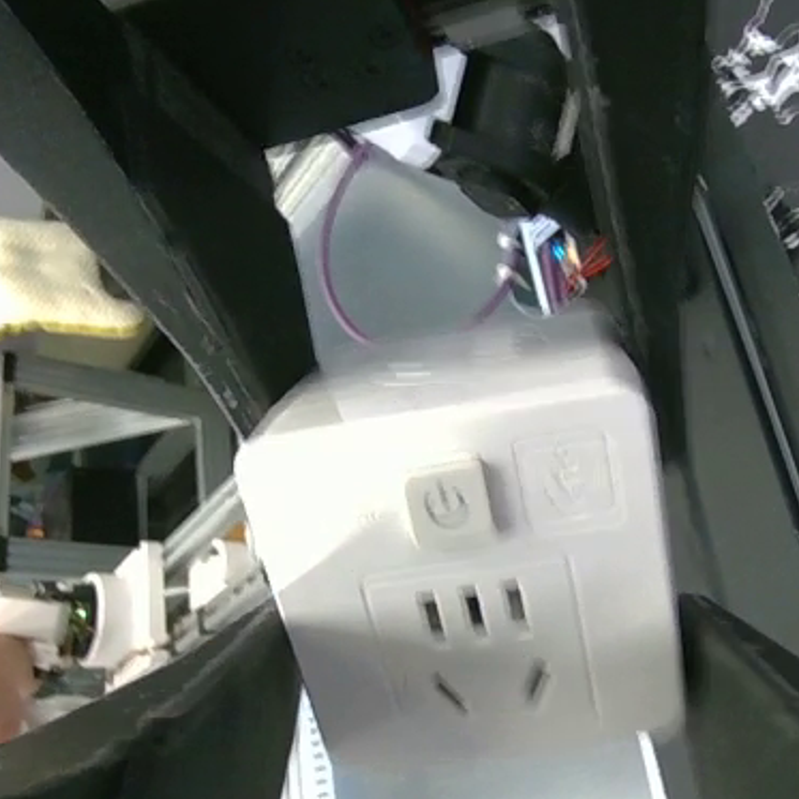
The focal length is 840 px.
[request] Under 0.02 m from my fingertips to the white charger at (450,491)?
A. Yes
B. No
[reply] B. No
